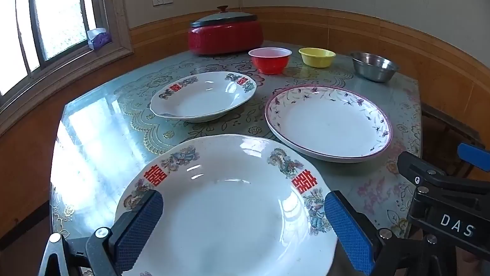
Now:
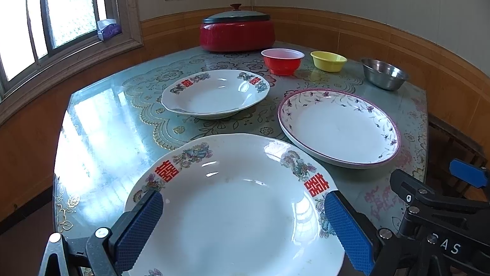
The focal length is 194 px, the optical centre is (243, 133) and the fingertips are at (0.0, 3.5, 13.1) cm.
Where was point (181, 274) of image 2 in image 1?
out of view
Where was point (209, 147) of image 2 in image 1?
[196, 149]
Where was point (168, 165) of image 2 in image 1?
[156, 169]
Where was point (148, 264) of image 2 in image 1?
[141, 267]
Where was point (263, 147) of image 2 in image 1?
[250, 146]
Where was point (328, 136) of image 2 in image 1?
[317, 132]
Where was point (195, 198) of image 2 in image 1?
[184, 201]
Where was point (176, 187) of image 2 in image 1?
[165, 190]
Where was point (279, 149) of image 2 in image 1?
[266, 147]
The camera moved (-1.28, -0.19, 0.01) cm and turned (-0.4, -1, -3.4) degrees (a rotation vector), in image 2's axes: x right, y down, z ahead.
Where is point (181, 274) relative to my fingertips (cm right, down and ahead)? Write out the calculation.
Same point in image 1: out of view, so can't triangulate
Depth ≈ 12.6 cm
Right of the camera ≈ -5.3 cm
Down from the camera ≈ 11.9 cm
From the fingertips = (right, down, depth) − fingertips = (-5.3, 11.9, 12.6) − (0.0, 3.5, 13.1) = (-5.3, 8.4, -0.5) cm
Is that point where the fingertips would close? no
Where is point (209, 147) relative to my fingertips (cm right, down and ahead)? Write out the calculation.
Same point in image 1: (196, 149)
Lens distortion: too large to triangulate
Depth ≈ 22.3 cm
Right of the camera = (x − centre x) × depth / focal length = (209 − 243) × 22.3 / 194 = -3.9 cm
Down from the camera = (y − centre y) × depth / focal length = (147 − 133) × 22.3 / 194 = 1.6 cm
From the fingertips = (right, down, depth) − fingertips = (-3.9, 1.6, 22.3) − (0.0, 3.5, 13.1) = (-3.9, -1.9, 9.2) cm
Is that point where the fingertips would close? no
